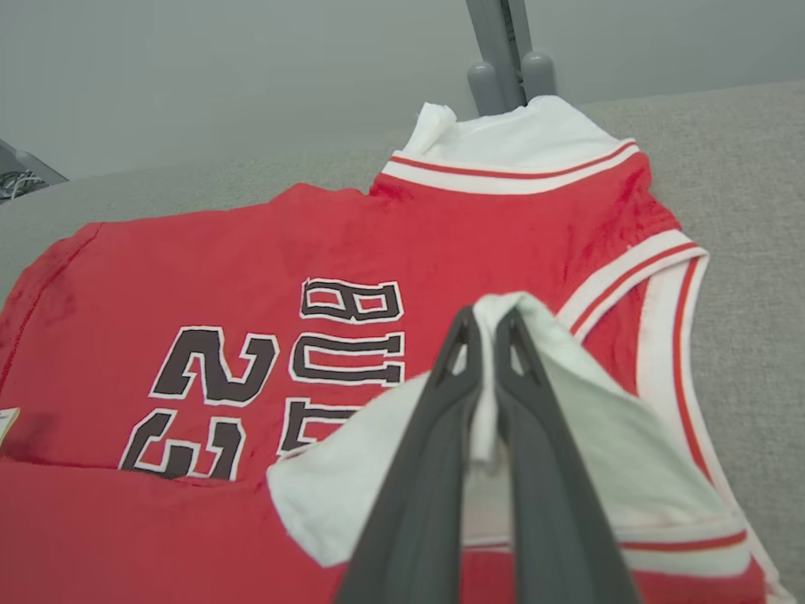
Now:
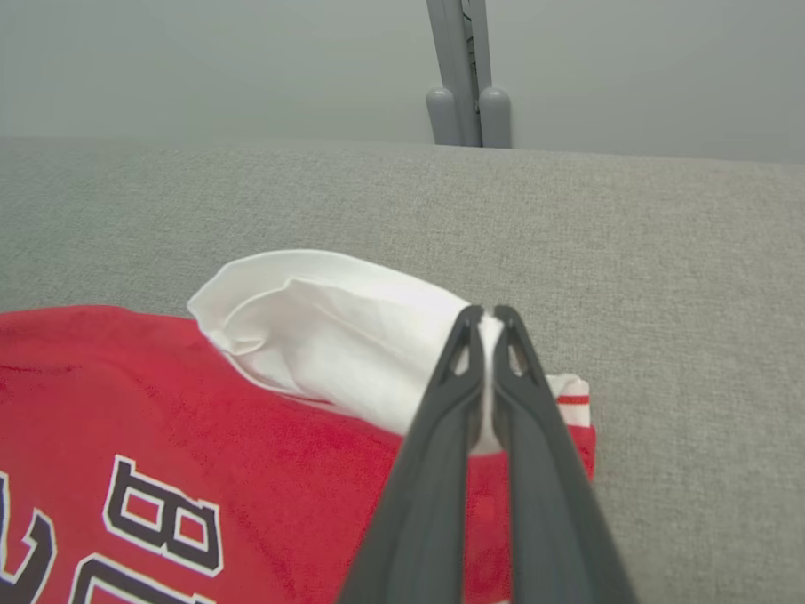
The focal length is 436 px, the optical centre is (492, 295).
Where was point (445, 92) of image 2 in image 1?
[486, 66]
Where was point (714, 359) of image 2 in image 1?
out of view
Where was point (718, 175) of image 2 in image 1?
[804, 94]
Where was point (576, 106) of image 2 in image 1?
[621, 57]
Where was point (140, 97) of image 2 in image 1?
[196, 125]
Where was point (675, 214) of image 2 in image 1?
[767, 140]
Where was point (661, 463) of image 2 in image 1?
[804, 386]
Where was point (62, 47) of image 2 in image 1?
[119, 89]
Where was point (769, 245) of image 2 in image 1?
out of view
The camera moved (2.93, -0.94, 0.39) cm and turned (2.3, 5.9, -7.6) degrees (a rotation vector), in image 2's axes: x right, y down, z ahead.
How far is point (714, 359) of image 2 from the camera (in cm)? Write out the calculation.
Same point in image 1: out of view, so can't triangulate
Depth ≈ 19.0 cm
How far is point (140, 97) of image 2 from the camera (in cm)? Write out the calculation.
Same point in image 1: (196, 125)
Lens distortion: too large to triangulate
Depth ≈ 64.1 cm
